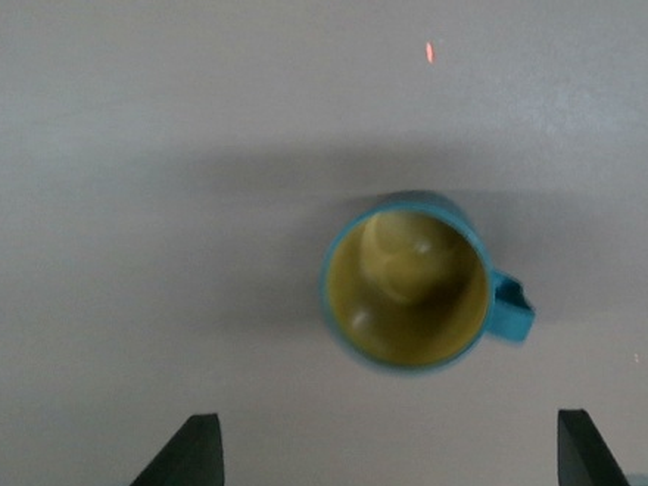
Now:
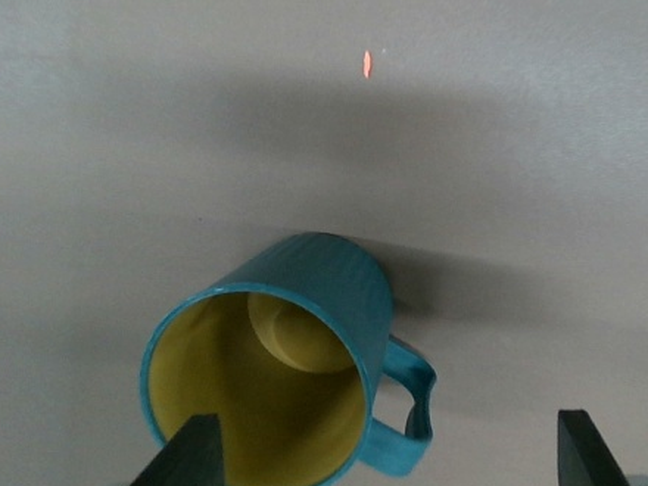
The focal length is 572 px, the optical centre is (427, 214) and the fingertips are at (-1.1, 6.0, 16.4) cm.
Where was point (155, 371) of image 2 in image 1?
[328, 291]
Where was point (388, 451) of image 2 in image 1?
[508, 327]
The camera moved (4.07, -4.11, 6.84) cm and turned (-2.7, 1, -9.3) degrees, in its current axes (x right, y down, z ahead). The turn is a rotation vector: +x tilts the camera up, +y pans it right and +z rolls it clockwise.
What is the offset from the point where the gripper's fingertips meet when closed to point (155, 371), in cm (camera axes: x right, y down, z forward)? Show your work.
Match in image 1: (328, 291)
Lens distortion: small
With the camera's turn undone = (328, 291) rotated by (2.7, -1, 9.3) degrees = (309, 246)
Shift in x = 309 - 155 = 154 px
Pixels from centre = 309 - 427 = -118 px
Depth = (focal length · move right - pixels from centre · move ahead) / shift = (572 · 4.07 - (-118) · 6.84) / 154 = (2328.04 - (-807.12)) / 154 = 3135.16 / 154 = 20.4 cm
Right of the camera = (x - centre x) · depth / focal length = (155 - 427) · 20.4 / 572 = -9.7 cm
Down from the camera = (y - centre y) · depth / focal length = (371 - 214) · 20.4 / 572 = 5.6 cm
From the fingertips = (right, down, depth) - fingertips = (-9.7, 5.6, 20.4) - (-1.1, 6.0, 16.4) = (-8.6, -0.4, 4.0) cm
Would closing now pinch that exact spot? no
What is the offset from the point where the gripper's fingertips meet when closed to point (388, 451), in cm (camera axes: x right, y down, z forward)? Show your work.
Match in image 1: (508, 327)
Lens distortion: small
With the camera's turn undone = (508, 327) rotated by (2.7, -1, 9.3) degrees = (480, 310)
Shift in y = 310 - 451 = -141 px
Pixels from centre = 310 - 214 = 96 px
Depth = (focal length · move down - pixels from centre · move ahead) / shift = (572 · (-4.11) - 96 · 6.84) / (-141) = (-2350.92 - 656.64) / (-141) = -3007.56 / (-141) = 21.3 cm
Right of the camera = (x - centre x) · depth / focal length = (388 - 427) · 21.3 / 572 = -1.5 cm
Down from the camera = (y - centre y) · depth / focal length = (451 - 214) · 21.3 / 572 = 8.8 cm
From the fingertips = (right, down, depth) - fingertips = (-1.5, 8.8, 21.3) - (-1.1, 6.0, 16.4) = (-0.4, 2.8, 4.9) cm
Would closing now pinch that exact spot? no
